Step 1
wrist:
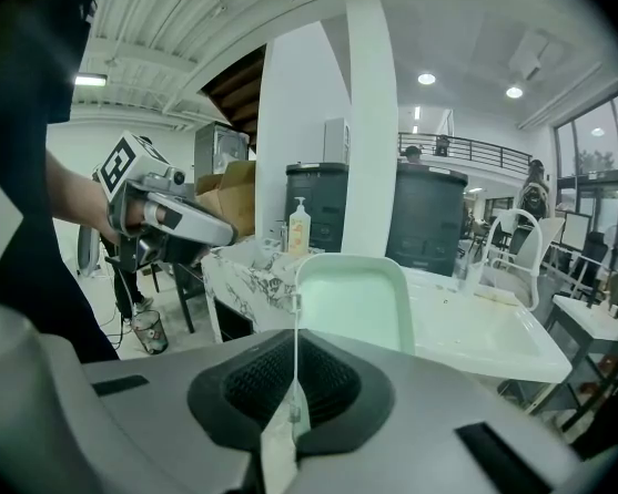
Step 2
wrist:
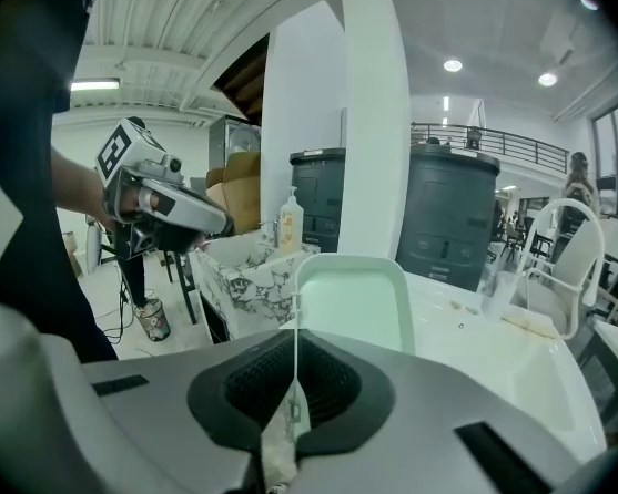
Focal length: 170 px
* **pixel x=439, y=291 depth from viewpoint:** 45.8 cm.
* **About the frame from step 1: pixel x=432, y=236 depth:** 90.8 cm.
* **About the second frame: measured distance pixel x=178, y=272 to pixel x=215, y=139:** 170.7 cm.
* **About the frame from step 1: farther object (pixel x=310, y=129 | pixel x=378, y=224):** Pixel x=310, y=129.
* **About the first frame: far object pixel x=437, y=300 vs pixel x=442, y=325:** Pixel x=437, y=300.
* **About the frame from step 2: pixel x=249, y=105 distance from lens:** 210.3 cm.
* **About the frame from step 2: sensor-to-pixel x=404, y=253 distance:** 81.9 cm.
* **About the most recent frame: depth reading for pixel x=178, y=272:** 104.3 cm.
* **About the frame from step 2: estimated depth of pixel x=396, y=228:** 62.3 cm.
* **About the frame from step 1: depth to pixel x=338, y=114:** 253.5 cm.
